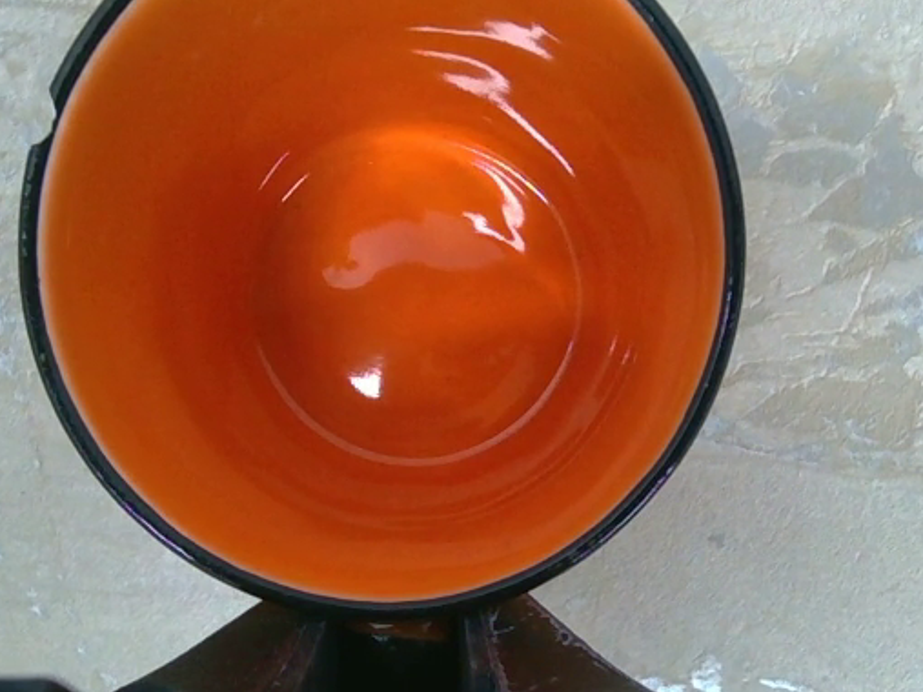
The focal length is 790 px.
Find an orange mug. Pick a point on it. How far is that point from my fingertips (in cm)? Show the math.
Where the fingertips would meet: pixel (413, 541), depth ~ 14.8 cm
Orange mug: pixel (381, 223), depth ~ 14.0 cm
Forward = object depth - fingertip depth = 14.0 - 14.8 = -0.8 cm
Right of the fingertips ~ -0.5 cm
Down from the fingertips ~ -5.8 cm
Straight-line distance = sqrt(forward**2 + right**2 + down**2) = sqrt((-0.8)**2 + (-0.5)**2 + (-5.8)**2) = 5.9 cm
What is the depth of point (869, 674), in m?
0.186
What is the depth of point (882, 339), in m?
0.185
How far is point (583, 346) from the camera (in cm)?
13.3
